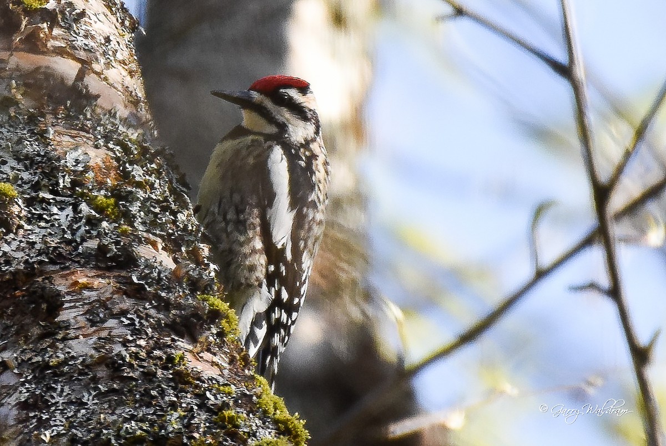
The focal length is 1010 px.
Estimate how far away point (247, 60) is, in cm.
60.3
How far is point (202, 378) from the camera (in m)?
0.38
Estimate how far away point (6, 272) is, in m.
0.39
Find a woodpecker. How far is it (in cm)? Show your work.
Position in the image: (266, 210)
Endpoints: (271, 386), (273, 77)
Span in the image = sqrt((273 - 271)**2 + (386 - 77)**2) = 309 px
True span ~ 18.5 cm
Depth = focal length * true span / span in the image = 1010 * 18.5 / 309 = 60.5 cm
